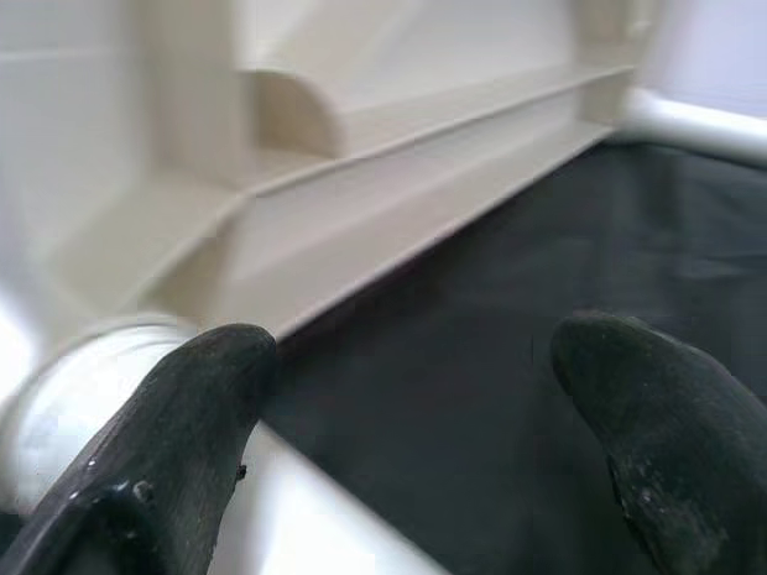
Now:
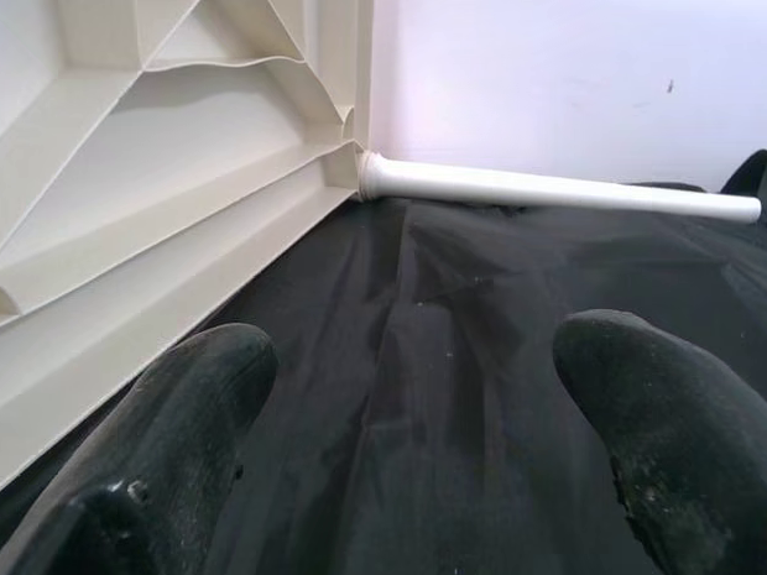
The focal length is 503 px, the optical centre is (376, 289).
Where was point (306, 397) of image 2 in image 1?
hidden
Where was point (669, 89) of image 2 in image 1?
out of view
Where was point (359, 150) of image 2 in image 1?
[627, 82]
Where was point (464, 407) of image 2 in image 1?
out of view
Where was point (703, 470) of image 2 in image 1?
on the gripper
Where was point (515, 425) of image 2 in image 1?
out of view
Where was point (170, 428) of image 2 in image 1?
on the gripper
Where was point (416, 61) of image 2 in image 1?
out of view
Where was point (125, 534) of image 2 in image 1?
on the gripper
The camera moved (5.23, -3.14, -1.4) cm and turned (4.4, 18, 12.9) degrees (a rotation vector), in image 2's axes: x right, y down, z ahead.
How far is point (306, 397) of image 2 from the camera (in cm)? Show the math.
Same point in image 1: hidden, so can't triangulate
Depth ~ 20.0 cm
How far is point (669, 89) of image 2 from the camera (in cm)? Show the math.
Same point in image 1: out of view, so can't triangulate
Depth ~ 49.2 cm
